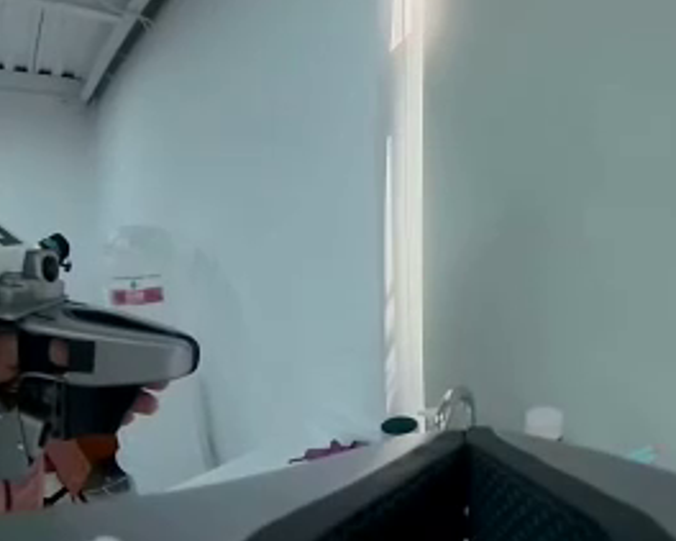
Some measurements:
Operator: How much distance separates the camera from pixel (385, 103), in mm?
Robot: 804
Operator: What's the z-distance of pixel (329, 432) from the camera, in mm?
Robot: 1030
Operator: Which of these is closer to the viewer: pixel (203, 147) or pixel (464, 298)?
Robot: pixel (464, 298)
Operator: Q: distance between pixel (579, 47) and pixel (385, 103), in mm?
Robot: 431
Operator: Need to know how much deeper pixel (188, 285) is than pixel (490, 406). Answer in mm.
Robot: 760
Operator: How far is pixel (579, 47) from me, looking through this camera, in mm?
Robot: 579
